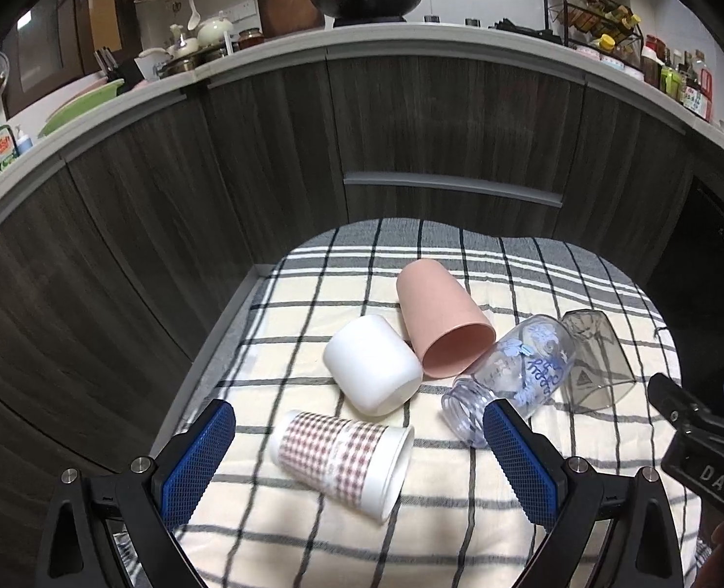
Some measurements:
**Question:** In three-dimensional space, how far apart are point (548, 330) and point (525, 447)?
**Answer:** ~18.0 centimeters

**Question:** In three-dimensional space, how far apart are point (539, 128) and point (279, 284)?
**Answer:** ~65.9 centimeters

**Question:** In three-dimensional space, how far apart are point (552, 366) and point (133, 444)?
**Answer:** ~85.1 centimeters

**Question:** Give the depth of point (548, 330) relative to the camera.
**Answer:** 21.6 centimeters or so.

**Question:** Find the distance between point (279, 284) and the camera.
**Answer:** Somewhere near 38.6 centimeters.

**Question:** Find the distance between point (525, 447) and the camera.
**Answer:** About 7.2 centimeters from the camera.

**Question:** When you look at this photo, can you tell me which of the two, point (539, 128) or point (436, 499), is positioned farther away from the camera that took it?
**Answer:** Looks like point (539, 128).

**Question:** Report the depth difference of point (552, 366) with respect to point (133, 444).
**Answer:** Around -31.7 centimeters, I think.

